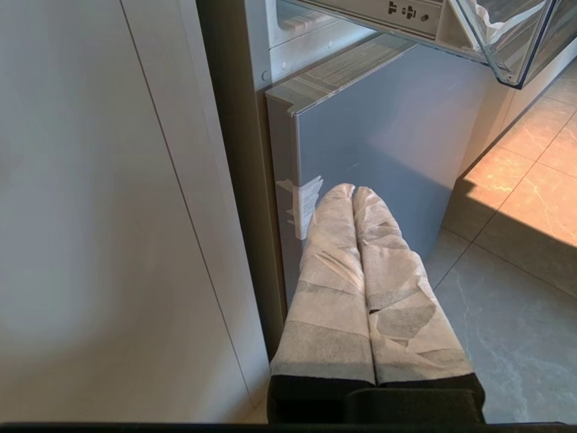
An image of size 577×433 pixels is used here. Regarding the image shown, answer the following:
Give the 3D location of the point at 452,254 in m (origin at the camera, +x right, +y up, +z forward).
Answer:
(0.527, -0.120, 1.228)

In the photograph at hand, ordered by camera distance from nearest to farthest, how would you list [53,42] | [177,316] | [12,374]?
[53,42]
[12,374]
[177,316]

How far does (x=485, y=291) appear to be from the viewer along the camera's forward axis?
1126mm

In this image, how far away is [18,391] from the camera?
40.4 centimetres

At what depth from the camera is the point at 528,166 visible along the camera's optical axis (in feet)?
4.97

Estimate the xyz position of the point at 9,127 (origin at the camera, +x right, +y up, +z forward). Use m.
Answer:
(-0.191, 0.061, 0.286)

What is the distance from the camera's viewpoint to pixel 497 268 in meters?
1.18

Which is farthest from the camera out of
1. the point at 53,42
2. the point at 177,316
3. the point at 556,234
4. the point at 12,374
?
the point at 556,234

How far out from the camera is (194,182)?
44.0 centimetres

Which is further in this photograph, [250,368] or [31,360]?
[250,368]

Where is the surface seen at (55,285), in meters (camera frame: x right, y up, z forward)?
(-0.212, -0.063, 0.374)

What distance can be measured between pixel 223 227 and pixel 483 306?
901mm

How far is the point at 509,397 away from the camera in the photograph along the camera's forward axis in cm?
92.0

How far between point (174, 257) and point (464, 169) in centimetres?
119.8

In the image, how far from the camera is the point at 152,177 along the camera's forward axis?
39.3 centimetres

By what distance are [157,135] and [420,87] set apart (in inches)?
15.12

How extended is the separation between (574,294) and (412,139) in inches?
33.95

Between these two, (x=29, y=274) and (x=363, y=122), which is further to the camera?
(x=363, y=122)

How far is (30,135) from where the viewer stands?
29.7 centimetres

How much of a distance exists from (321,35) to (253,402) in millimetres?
799

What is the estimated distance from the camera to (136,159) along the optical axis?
37.0 centimetres

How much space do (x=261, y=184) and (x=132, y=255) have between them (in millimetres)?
167

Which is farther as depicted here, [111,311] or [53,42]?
[111,311]
